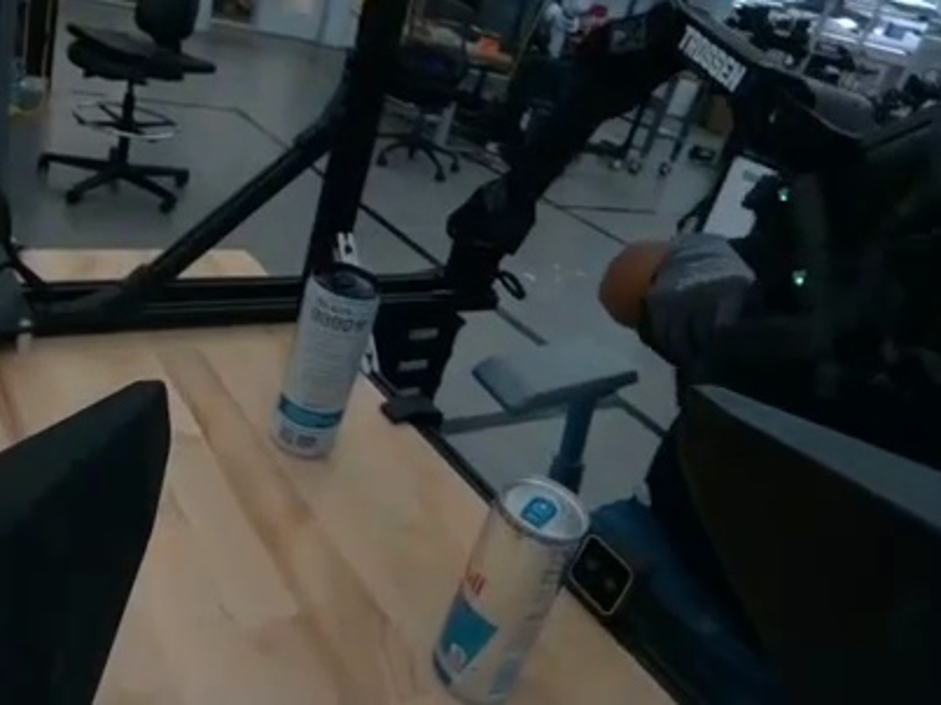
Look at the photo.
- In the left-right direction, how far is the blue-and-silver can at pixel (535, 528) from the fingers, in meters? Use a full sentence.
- The side-to-side move that centers the gripper on the blue-and-silver can at pixel (535, 528) is 0.075 meters to the right.
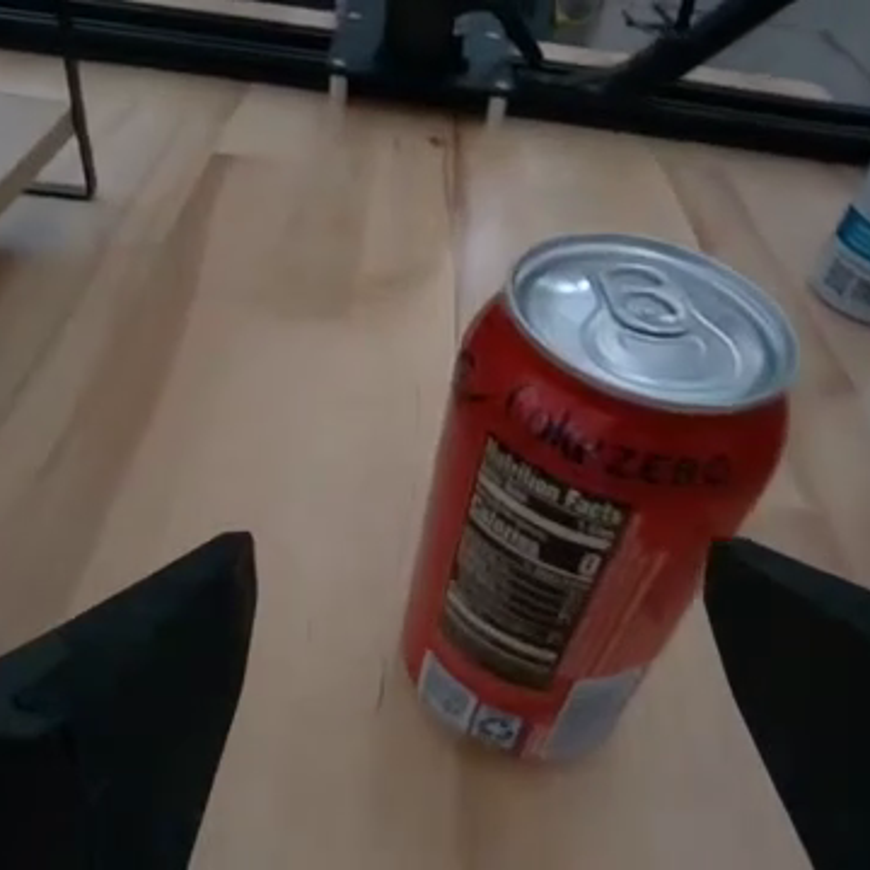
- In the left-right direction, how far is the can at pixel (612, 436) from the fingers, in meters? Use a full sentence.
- The side-to-side move that centers the gripper on the can at pixel (612, 436) is 0.020 meters to the right.
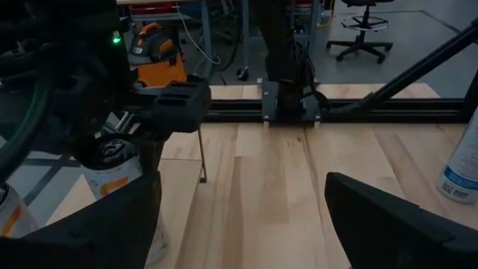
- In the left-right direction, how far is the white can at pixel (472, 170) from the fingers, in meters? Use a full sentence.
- The side-to-side move that centers the gripper on the white can at pixel (472, 170) is 0.330 meters to the right.
